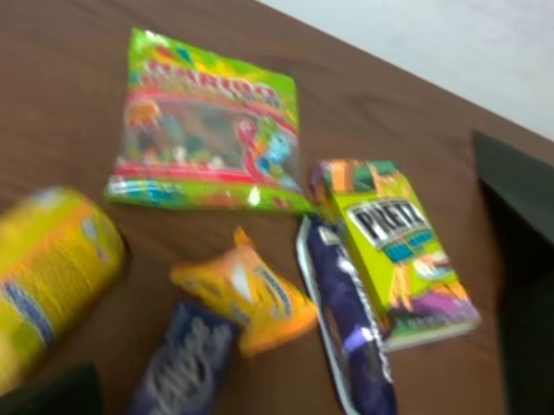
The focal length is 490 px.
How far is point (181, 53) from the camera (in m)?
0.41
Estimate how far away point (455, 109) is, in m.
0.57
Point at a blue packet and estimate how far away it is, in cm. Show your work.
Pixel: (174, 397)
Edges: (146, 371), (212, 400)
Size in the image = sqrt((212 - 146)^2 + (400 - 371)^2) = 72 px
Actual size: about 3.6 cm
Depth = focal length * actual size / size in the image = 490 * 3.6 / 72 = 24.5 cm
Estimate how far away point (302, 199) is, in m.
0.36
